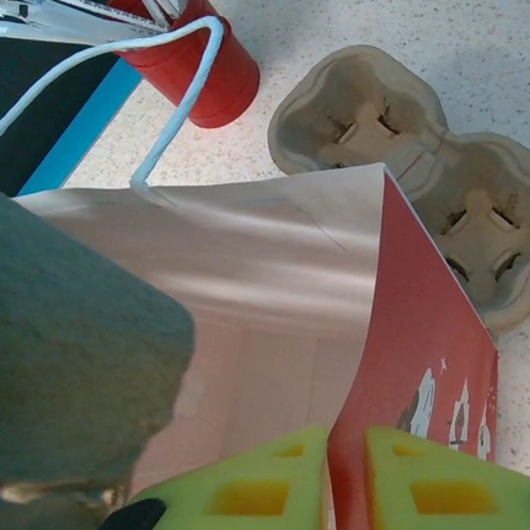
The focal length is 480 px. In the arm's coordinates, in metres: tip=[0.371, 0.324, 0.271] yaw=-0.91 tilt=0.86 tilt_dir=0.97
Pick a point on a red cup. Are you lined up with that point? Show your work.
Red cup: pixel (169, 67)
Going straight down, the gripper lands at: (345, 448)
Offset right in the image ≈ -0.213 m
Offset up in the image ≈ 0.303 m
Image right, in the arm's axes = (cos(yaw), sin(yaw)) = (cos(-0.91), sin(-0.91)) = (0.614, -0.790)
Image up, in the arm's axes = (-sin(yaw), cos(yaw)) = (0.790, 0.614)
Move = offset right * image right + offset up * image up = -0.213 * (0.614, -0.790) + 0.303 * (0.790, 0.614) = (0.109, 0.354) m
Target = tip + move = (0.371, 0.324) + (0.109, 0.354) = (0.480, 0.678) m
Distance to move = sqrt(0.109^2 + 0.354^2) = 0.370 m
Lined up (within 0.02 m)? 0.370 >= 0.02, so no
